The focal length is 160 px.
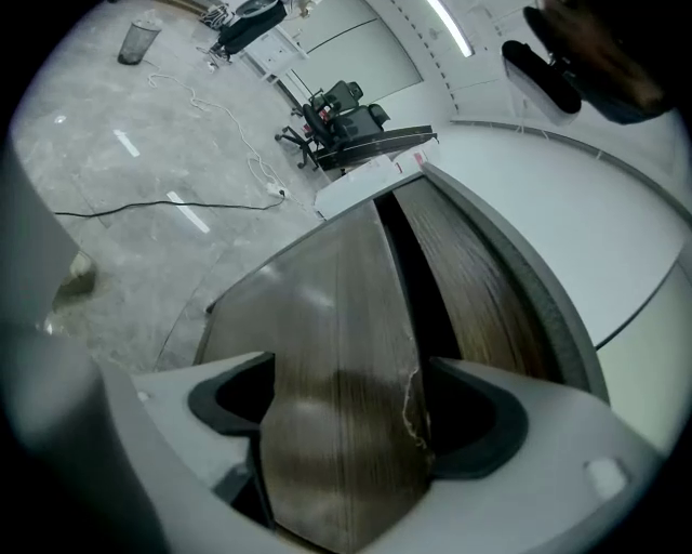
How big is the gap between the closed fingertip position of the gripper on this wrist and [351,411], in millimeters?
42

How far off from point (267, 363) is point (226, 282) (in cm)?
71.4

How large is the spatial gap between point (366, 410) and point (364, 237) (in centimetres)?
16.2

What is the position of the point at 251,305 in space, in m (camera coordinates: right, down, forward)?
(-0.124, 0.041, 0.197)

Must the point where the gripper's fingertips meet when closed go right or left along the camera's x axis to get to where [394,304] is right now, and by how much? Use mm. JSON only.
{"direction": "right", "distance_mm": 43}

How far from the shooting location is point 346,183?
54.03 inches

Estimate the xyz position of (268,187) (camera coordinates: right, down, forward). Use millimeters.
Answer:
(-547, -625, 1021)

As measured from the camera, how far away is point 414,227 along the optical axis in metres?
0.147

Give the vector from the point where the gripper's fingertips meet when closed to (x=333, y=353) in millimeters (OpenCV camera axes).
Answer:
(-2, 10, 18)

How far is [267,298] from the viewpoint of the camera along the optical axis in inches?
7.10

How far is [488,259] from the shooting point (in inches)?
3.46

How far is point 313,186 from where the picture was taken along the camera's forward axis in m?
1.670

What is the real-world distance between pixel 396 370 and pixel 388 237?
12.9 cm

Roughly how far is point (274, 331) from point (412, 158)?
163.4cm

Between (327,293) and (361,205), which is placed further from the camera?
(361,205)

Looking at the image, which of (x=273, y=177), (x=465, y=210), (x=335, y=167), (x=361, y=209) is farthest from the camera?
(x=335, y=167)

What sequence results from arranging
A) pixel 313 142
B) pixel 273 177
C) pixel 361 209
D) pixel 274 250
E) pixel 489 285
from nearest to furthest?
pixel 489 285 < pixel 361 209 < pixel 274 250 < pixel 273 177 < pixel 313 142

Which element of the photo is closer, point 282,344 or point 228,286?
point 282,344

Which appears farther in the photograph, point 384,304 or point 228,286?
point 228,286

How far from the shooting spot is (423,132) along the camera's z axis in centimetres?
170.4

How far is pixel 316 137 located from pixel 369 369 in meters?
1.974

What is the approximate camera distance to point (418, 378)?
93mm

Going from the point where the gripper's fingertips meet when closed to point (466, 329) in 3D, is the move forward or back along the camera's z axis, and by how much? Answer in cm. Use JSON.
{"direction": "back", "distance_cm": 2.8}

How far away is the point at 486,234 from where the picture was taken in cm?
9.5

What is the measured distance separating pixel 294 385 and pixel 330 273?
11.9cm

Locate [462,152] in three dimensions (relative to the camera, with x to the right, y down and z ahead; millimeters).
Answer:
(1286, -1354, 1302)

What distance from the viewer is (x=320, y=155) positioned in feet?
6.564
